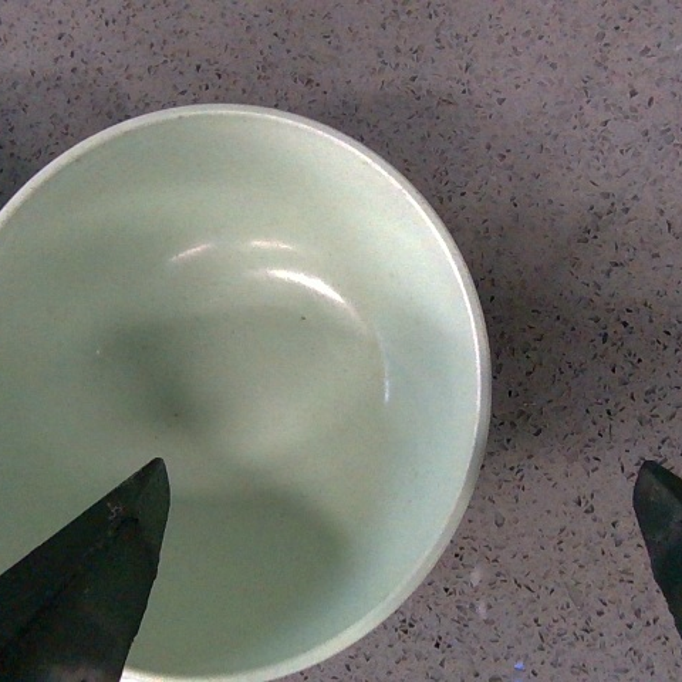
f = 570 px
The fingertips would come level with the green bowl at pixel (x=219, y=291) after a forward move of 9.3 centimetres.
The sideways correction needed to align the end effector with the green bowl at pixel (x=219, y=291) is 4.9 centimetres left.
